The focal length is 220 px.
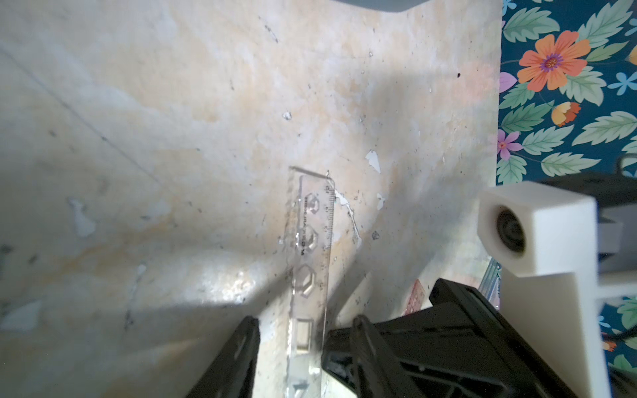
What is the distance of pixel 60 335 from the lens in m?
0.055

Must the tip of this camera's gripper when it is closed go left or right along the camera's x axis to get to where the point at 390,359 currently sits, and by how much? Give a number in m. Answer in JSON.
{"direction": "right", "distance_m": 0.026}

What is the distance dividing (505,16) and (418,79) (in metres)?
0.450

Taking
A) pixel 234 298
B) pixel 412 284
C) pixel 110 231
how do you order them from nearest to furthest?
1. pixel 110 231
2. pixel 234 298
3. pixel 412 284

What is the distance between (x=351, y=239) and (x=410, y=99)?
108mm

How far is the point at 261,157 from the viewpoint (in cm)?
8.6

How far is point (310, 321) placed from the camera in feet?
0.353

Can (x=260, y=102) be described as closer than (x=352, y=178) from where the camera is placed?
Yes

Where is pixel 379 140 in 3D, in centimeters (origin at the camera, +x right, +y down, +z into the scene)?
(4.4, -3.5, 13.8)

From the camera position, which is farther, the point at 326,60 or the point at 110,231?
the point at 326,60

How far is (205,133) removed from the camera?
0.073 metres

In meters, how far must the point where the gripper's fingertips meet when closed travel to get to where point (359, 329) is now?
0.023

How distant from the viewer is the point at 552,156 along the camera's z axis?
0.444 metres

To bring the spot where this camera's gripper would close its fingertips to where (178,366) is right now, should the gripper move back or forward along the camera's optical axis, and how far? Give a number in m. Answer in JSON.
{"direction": "back", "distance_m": 0.024}

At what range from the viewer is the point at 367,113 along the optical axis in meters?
0.127

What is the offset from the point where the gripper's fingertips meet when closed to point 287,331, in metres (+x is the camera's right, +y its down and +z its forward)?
(-0.009, 0.004, 0.004)

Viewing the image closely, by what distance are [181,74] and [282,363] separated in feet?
0.365

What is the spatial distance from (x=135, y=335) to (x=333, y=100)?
0.113 meters

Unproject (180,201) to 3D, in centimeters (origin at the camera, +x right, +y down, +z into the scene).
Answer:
(-4.0, 0.0, 6.9)

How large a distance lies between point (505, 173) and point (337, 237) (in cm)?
57.7

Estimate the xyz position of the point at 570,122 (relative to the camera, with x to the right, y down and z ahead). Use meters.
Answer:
(0.488, -0.136, 0.414)

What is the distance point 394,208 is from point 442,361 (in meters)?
0.087

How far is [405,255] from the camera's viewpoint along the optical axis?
17.4cm

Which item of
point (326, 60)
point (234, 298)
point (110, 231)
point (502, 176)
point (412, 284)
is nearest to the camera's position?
point (110, 231)

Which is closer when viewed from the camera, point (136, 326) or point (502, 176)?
point (136, 326)

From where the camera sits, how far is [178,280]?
7.0 cm

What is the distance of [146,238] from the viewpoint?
6.5cm
